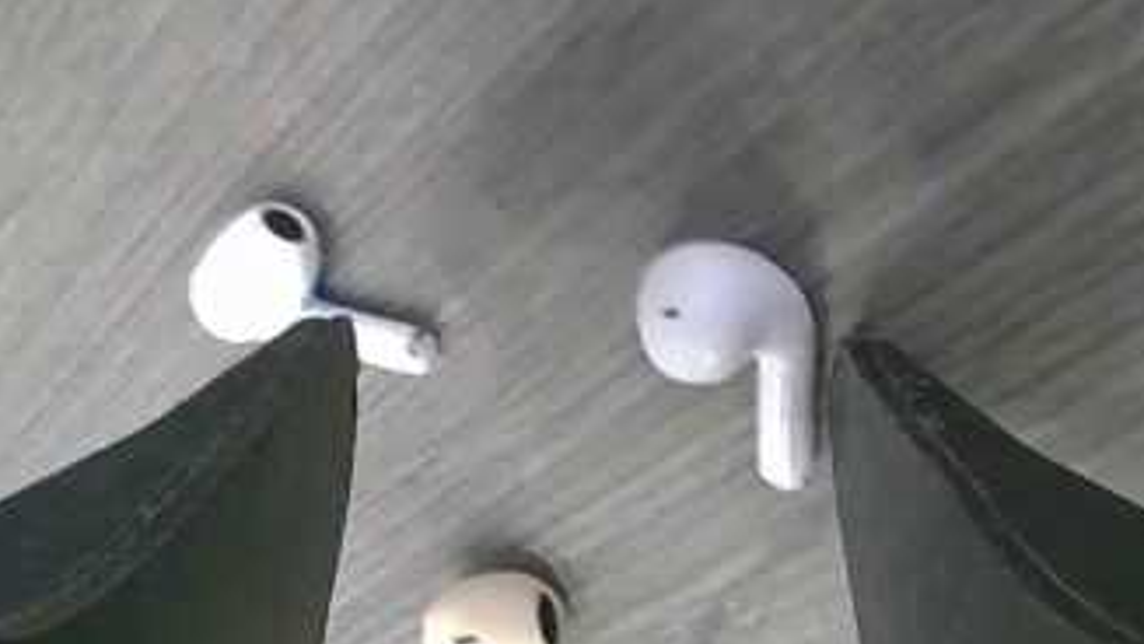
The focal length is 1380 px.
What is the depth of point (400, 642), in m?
0.203
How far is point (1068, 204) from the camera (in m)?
0.133
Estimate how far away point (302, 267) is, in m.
0.171
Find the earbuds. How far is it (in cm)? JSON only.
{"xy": [725, 323], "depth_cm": 14.6}
